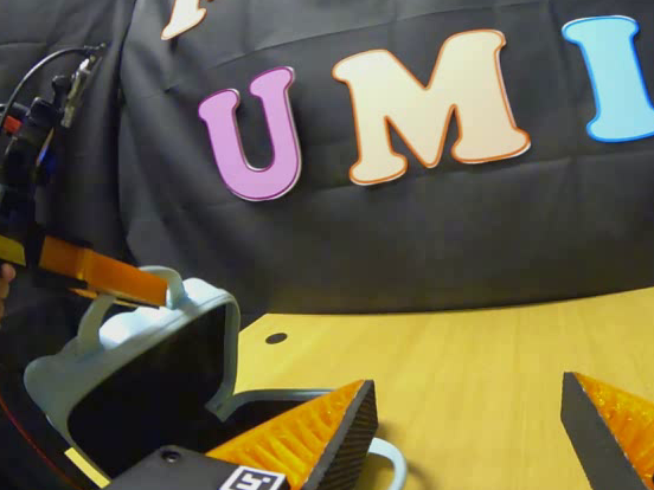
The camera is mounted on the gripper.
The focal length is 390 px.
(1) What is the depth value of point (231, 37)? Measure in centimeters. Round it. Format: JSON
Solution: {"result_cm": 82}
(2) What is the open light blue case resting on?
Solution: A light wooden table
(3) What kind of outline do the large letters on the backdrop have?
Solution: Each letter has a darker coloured border around its edge.
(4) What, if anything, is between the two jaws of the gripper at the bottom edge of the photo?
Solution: Nothing
